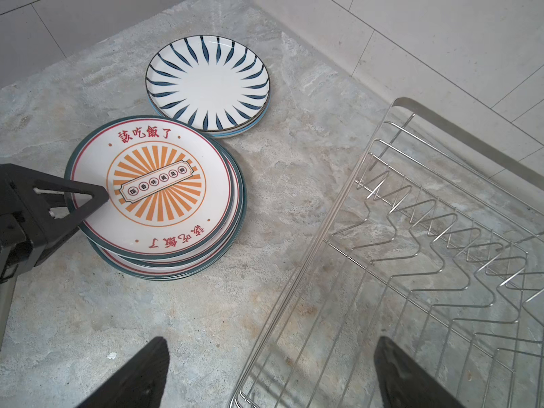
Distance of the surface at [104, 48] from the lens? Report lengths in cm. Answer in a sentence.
The depth of the surface at [104, 48] is 42.3 centimetres.
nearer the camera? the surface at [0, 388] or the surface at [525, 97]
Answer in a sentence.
The nearer to the camera, of the surface at [0, 388] and the surface at [525, 97], is the surface at [0, 388].
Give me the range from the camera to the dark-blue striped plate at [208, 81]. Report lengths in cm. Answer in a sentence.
The dark-blue striped plate at [208, 81] appears at a camera distance of 40.6 centimetres.
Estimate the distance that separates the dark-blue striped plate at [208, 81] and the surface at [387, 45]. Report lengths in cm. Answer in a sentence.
Between the dark-blue striped plate at [208, 81] and the surface at [387, 45], the distance is 33.5 centimetres.
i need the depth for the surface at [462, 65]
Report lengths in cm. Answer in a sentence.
The surface at [462, 65] is at a depth of 40.0 centimetres.
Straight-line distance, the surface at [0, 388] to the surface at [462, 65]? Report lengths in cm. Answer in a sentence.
The vector from the surface at [0, 388] to the surface at [462, 65] has a length of 73.2 centimetres.
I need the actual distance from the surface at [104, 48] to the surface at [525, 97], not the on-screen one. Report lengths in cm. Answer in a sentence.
Between the surface at [104, 48] and the surface at [525, 97], the distance is 69.8 centimetres.
